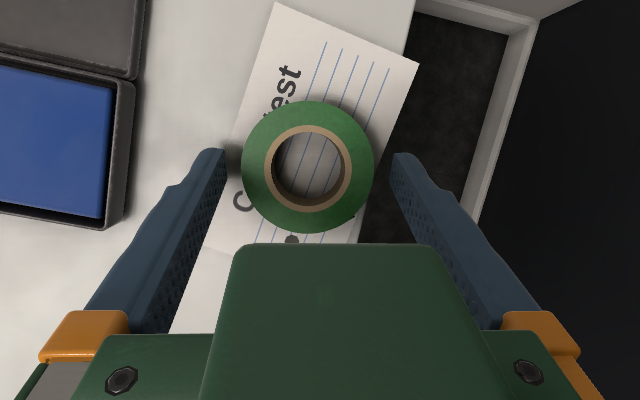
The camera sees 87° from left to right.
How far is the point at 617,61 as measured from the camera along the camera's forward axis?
1.972ft

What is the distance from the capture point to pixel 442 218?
4.63 inches

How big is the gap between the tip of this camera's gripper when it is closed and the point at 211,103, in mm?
59

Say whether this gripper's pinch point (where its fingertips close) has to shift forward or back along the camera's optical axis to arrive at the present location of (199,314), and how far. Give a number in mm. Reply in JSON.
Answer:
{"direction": "forward", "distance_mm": 25}

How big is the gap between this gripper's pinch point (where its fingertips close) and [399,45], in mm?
75

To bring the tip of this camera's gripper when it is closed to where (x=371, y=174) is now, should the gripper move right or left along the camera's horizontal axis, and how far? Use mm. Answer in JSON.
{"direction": "right", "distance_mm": 29}

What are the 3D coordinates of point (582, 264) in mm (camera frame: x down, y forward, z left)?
(112, 591, -457)

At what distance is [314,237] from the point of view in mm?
184

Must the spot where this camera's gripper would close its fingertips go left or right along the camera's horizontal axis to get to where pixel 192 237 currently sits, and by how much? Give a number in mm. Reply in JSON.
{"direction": "left", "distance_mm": 37}

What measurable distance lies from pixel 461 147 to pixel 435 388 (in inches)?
41.50

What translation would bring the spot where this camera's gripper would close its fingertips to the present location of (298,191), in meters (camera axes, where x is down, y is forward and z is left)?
(0.012, 0.011, 0.006)

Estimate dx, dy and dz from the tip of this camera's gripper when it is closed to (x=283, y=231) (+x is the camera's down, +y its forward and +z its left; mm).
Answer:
(34, 15, 15)

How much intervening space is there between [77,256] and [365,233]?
0.891 metres

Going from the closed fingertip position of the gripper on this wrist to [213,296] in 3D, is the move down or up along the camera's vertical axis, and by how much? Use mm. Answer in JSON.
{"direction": "down", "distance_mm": 71}

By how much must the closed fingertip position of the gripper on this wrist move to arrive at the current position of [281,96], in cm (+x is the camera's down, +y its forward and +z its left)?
(-3.5, 0.1, 1.4)

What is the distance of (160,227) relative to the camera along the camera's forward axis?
104mm

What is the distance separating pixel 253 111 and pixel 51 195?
4.08 inches

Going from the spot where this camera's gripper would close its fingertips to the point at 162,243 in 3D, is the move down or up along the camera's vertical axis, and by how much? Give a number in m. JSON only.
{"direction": "down", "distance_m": 0.029}

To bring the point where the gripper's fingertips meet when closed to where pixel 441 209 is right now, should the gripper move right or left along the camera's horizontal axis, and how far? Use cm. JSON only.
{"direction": "right", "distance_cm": 4.8}

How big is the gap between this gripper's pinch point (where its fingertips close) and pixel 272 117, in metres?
0.030
